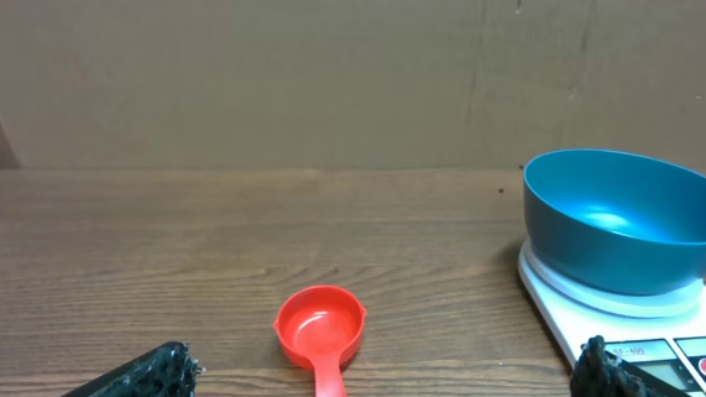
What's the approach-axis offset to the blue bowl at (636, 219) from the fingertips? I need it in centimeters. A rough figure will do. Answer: 28 centimeters
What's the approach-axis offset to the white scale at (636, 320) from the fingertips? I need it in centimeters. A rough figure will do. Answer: 17 centimeters
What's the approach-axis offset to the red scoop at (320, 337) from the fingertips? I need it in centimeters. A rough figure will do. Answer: 17 centimeters
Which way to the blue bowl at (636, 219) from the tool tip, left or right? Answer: Right
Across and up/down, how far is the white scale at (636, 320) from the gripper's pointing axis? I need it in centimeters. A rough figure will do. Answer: Right: 19 centimeters / down: 13 centimeters
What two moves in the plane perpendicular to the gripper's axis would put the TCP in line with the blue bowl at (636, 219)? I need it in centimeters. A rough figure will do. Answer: Right: 24 centimeters / down: 10 centimeters
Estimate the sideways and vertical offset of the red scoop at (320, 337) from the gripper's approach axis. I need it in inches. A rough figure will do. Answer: Left: 2 inches / down: 5 inches
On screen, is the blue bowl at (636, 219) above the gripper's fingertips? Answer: Yes
